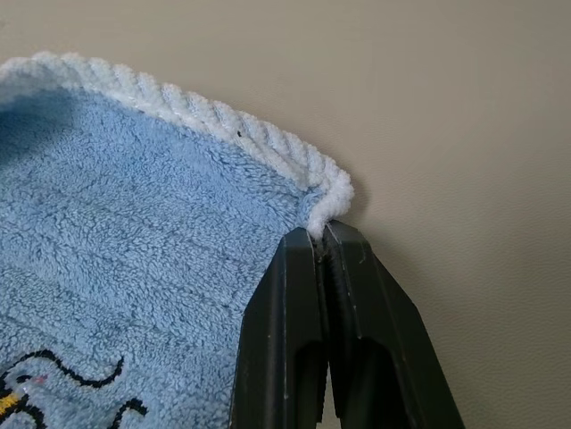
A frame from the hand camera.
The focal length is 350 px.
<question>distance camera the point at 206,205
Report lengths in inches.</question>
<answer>approximately 4.1 inches</answer>
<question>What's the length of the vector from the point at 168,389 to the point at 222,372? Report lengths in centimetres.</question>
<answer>approximately 1.4 centimetres</answer>
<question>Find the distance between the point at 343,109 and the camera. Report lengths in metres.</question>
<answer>approximately 0.117 metres</answer>
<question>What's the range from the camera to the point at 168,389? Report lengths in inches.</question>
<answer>approximately 3.2 inches</answer>
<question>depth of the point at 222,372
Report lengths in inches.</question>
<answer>approximately 3.2 inches</answer>
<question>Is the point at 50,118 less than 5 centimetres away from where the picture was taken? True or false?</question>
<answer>false</answer>
